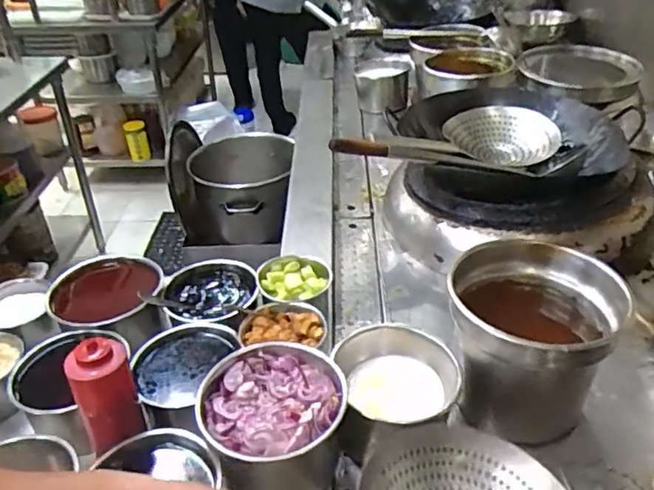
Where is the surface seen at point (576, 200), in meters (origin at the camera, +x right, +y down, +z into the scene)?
(0.435, -0.078, 1.018)

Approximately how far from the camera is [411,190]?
1.158 metres

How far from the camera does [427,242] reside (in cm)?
111.8

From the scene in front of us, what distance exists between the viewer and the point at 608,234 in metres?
1.009

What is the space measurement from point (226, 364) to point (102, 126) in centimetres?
174.4

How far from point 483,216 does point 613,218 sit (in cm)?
22.0

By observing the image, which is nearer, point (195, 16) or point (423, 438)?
point (423, 438)

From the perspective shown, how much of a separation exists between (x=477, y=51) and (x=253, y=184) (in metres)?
0.654

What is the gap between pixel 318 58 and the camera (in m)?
2.045

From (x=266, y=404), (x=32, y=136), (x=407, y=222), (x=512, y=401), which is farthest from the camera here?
(x=32, y=136)

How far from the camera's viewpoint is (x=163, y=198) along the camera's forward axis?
97.42 inches

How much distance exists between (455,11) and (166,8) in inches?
36.09

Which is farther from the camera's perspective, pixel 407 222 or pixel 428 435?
pixel 407 222

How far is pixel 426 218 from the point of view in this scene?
1.121 meters

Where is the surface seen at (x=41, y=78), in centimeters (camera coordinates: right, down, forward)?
(-81.9, -47.8, 168.1)

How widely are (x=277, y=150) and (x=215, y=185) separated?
0.809 ft

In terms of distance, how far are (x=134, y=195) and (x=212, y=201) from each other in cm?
102.8

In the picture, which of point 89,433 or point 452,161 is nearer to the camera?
point 89,433

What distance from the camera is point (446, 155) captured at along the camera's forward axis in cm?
106.9

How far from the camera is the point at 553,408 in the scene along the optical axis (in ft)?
2.626

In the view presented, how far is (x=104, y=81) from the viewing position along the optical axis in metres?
2.133

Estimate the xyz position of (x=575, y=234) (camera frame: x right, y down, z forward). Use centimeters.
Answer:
(42.0, -1.8, 98.9)

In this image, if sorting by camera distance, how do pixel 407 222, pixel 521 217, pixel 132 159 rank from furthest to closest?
1. pixel 132 159
2. pixel 407 222
3. pixel 521 217
